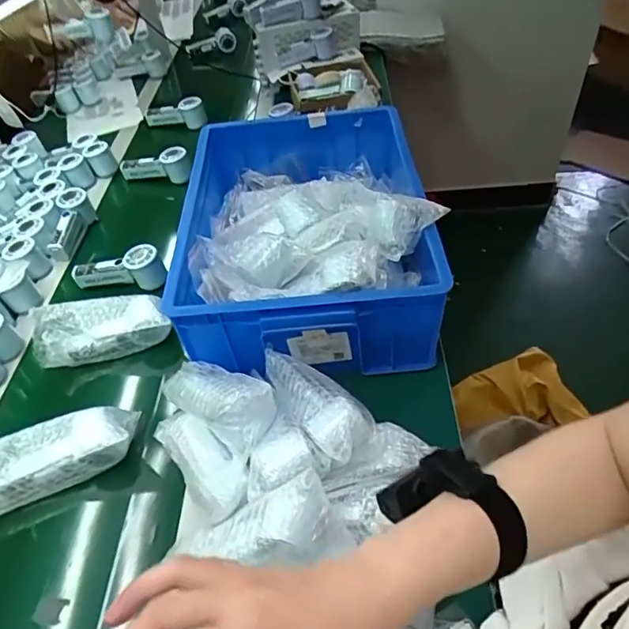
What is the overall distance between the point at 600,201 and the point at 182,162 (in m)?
1.702

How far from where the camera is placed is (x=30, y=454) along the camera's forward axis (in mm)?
605

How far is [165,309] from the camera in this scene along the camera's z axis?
1.983ft

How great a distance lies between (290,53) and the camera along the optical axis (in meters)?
1.241

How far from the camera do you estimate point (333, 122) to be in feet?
2.899

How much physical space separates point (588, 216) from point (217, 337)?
5.960 ft

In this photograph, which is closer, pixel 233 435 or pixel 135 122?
pixel 233 435

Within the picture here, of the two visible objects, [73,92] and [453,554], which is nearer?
[453,554]

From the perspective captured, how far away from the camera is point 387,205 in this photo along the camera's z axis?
654mm

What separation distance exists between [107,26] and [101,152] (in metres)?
0.398

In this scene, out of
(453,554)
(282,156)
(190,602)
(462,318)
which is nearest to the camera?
(190,602)

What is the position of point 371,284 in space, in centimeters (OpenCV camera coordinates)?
(6.7, -3.5, 59.5)

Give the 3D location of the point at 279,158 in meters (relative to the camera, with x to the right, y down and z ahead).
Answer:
(-0.065, -0.287, 0.932)

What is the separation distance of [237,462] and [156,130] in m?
0.960

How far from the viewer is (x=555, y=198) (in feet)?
6.674

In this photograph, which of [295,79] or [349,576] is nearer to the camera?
[349,576]

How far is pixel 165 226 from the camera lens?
119.5 centimetres

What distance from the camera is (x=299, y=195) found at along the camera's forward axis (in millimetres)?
737

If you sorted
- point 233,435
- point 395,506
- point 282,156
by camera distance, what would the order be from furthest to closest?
point 282,156, point 233,435, point 395,506

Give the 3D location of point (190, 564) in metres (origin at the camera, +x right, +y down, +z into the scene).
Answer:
(-0.065, 0.130, 0.264)

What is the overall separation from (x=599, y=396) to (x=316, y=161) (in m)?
1.576

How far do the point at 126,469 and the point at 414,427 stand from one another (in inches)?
20.67

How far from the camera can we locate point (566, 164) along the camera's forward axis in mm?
2114
